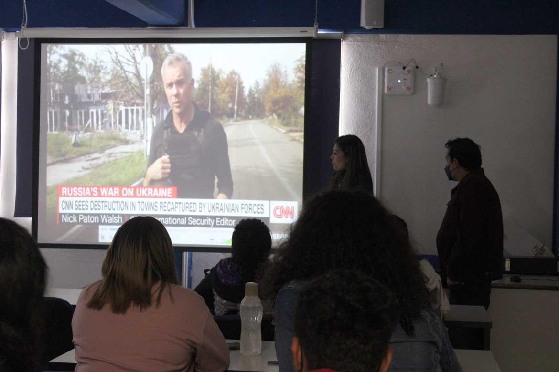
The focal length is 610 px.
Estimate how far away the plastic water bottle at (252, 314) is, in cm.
229.1
